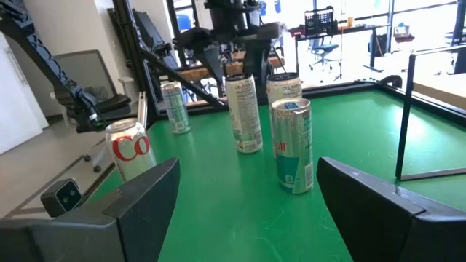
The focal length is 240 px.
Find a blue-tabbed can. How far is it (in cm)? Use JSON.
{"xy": [292, 129], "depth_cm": 32.1}
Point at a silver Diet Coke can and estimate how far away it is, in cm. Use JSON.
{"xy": [127, 138], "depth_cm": 37.6}
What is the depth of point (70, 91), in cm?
71.4
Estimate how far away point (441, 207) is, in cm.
6.2
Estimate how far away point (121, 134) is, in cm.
37.5
